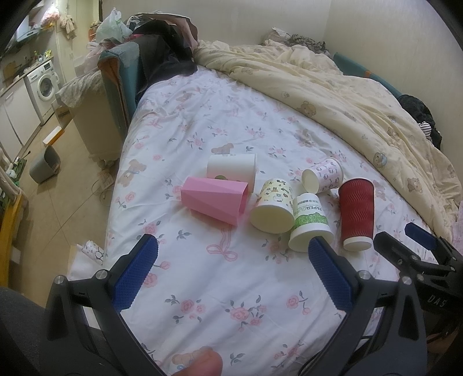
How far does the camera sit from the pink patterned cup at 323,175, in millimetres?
310
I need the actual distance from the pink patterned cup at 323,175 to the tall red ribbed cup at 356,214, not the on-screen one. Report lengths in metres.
0.101
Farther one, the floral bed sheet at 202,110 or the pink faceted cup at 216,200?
floral bed sheet
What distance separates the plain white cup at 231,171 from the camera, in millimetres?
289
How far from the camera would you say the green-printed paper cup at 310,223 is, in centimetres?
23.8
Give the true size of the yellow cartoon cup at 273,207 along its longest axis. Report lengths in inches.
3.5
